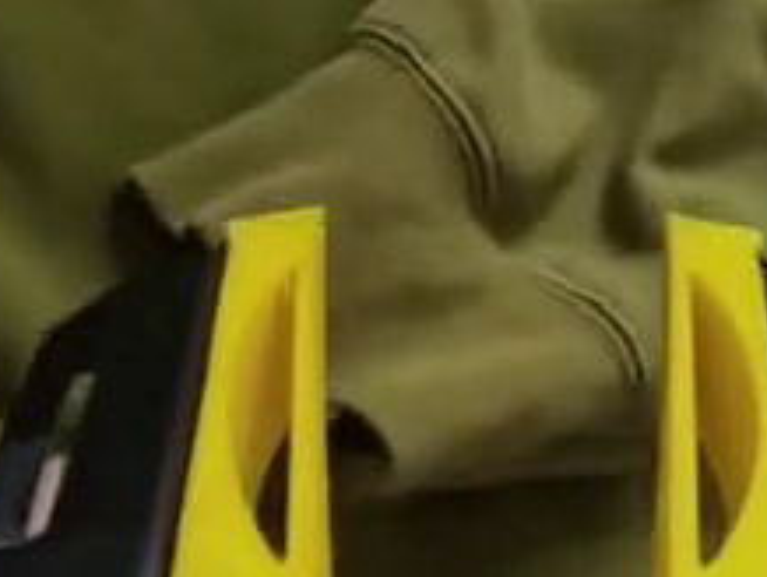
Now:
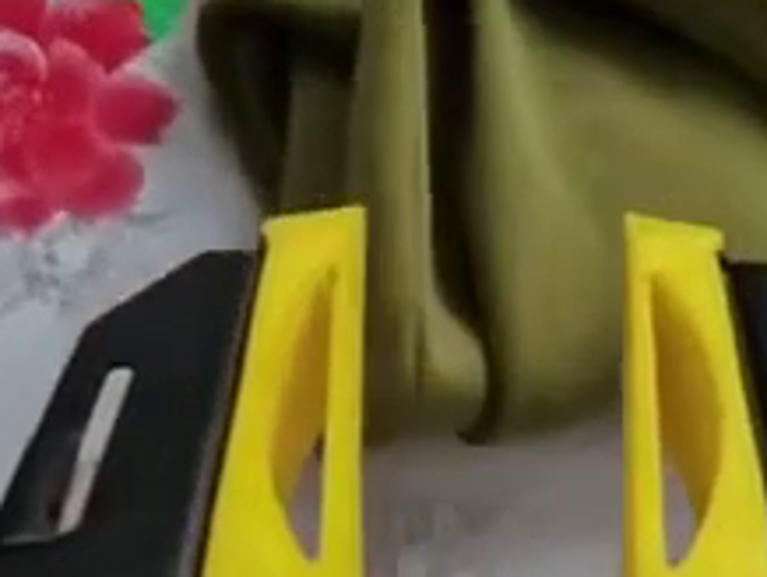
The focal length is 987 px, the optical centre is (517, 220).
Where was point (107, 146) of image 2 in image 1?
out of view
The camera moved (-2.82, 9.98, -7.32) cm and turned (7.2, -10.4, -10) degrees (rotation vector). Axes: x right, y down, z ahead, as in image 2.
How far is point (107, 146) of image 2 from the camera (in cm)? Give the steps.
Same point in image 1: out of view, so can't triangulate
Depth ≈ 23.7 cm
